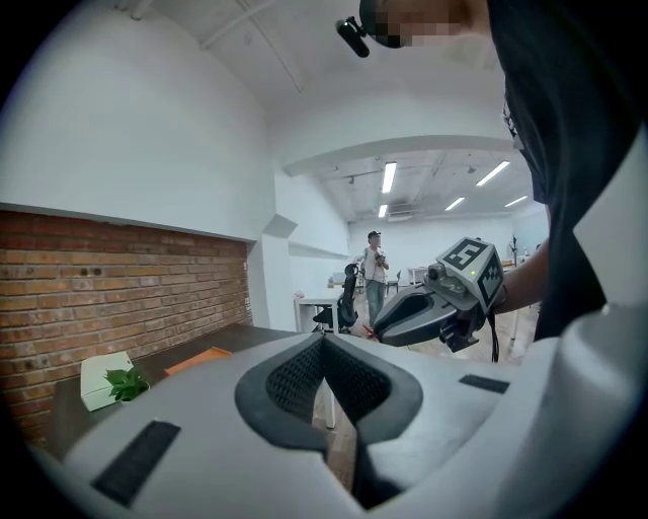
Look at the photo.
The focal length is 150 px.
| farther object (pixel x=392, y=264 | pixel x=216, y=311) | pixel x=392, y=264 |
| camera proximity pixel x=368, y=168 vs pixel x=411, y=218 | pixel x=368, y=168 |
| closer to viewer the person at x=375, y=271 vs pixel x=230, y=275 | pixel x=230, y=275 |
